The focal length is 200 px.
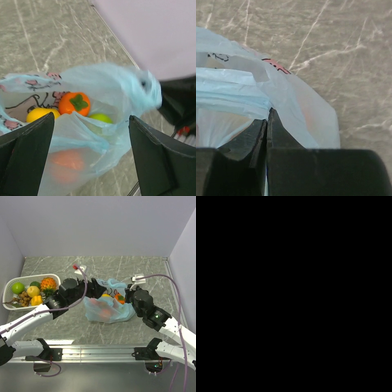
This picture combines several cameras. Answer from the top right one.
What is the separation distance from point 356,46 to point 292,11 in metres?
0.19

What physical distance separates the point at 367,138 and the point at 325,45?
22.5 centimetres

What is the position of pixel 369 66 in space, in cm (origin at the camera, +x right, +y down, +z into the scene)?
(16.8, -7.1, 45.8)

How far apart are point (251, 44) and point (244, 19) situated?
0.08 m

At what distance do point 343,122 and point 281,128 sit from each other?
318 millimetres

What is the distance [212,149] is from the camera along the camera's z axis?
0.03m

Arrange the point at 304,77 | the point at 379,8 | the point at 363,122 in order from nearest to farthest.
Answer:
the point at 363,122, the point at 304,77, the point at 379,8

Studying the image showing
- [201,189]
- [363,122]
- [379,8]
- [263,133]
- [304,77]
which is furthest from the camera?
[379,8]

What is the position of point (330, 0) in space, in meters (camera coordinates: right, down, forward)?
(0.098, -0.263, 0.535)

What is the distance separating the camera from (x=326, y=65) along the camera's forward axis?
1.490ft

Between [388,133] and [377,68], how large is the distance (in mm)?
145

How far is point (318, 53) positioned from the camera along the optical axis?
18.32 inches

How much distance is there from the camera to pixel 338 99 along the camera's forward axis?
42.2 centimetres

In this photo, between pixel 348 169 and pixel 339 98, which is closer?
pixel 348 169

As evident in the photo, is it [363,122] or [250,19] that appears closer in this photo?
[363,122]

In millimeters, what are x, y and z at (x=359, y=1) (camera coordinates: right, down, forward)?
(177, -261, 539)

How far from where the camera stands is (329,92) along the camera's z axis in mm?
427

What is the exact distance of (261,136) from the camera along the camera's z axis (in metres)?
0.10

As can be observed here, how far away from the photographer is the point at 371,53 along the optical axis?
1.553 feet

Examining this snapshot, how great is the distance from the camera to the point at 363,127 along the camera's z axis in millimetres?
402

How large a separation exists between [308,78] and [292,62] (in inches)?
2.13

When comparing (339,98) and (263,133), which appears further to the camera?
(339,98)

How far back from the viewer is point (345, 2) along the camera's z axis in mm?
535
